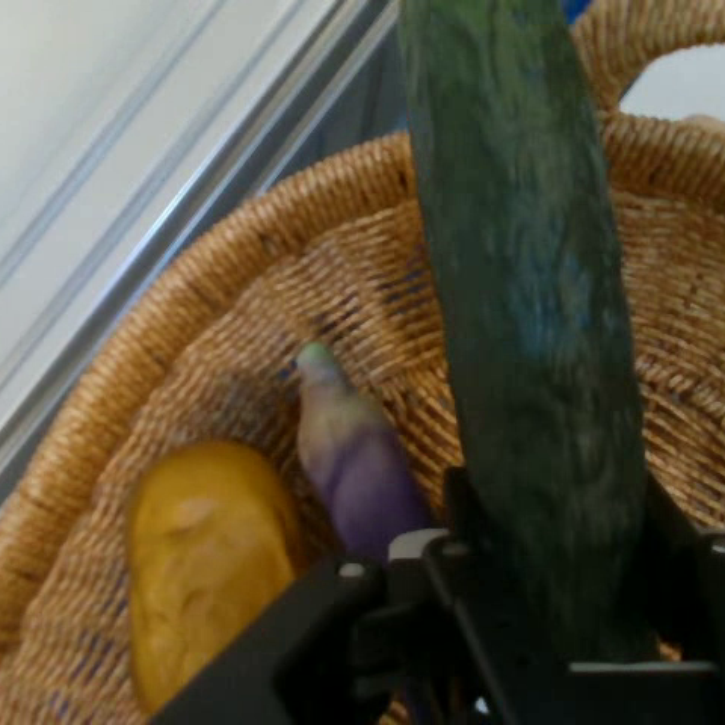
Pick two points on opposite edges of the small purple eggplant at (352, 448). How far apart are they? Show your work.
Real size ≈ 3.0 cm
Opposite edges: (307, 472), (393, 428)
Apparent size = √((393 - 307)² + (472 - 428)²) = 97 px
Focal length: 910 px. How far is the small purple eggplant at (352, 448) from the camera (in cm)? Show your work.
Distance = focal length × real size / apparent size = 910 × 3.0 / 97 = 28.1 cm
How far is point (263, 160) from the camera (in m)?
0.393
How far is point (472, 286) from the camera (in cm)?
14.2
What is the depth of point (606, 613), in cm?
15.1
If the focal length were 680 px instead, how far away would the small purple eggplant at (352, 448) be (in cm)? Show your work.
Distance = focal length × real size / apparent size = 680 × 3.0 / 97 = 21.0 cm
